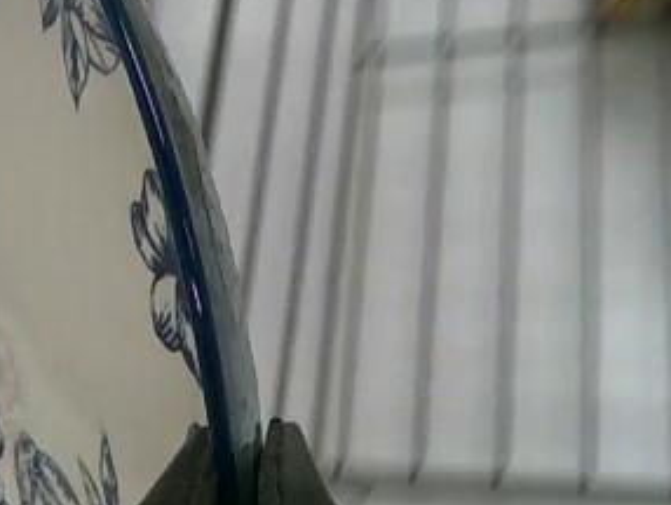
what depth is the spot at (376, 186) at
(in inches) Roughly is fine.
approximately 17 inches
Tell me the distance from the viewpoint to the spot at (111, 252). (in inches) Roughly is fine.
approximately 7 inches
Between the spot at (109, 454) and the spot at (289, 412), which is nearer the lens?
the spot at (109, 454)
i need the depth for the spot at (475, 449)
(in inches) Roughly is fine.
approximately 14 inches
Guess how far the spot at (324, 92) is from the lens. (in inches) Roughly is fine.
approximately 18 inches
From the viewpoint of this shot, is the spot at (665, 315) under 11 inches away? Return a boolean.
false
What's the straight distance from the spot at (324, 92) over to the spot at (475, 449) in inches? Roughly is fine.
approximately 7 inches
